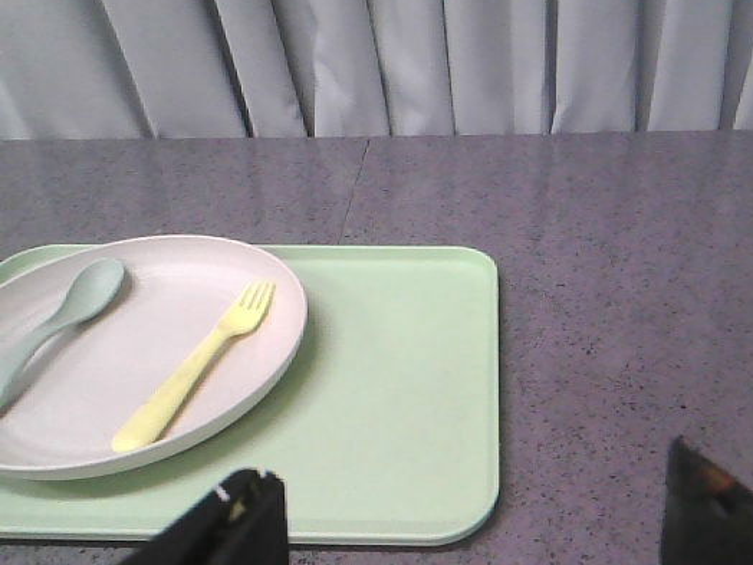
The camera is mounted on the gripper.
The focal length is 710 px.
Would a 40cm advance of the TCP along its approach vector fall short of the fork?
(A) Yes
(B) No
B
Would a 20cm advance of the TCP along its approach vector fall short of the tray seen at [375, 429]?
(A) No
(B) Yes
B
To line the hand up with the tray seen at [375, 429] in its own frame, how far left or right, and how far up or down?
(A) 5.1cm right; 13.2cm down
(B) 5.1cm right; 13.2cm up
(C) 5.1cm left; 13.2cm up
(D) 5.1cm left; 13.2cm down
D
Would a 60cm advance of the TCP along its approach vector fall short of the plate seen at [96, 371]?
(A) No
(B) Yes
A
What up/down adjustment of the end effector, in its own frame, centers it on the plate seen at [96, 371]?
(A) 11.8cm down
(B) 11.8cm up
A
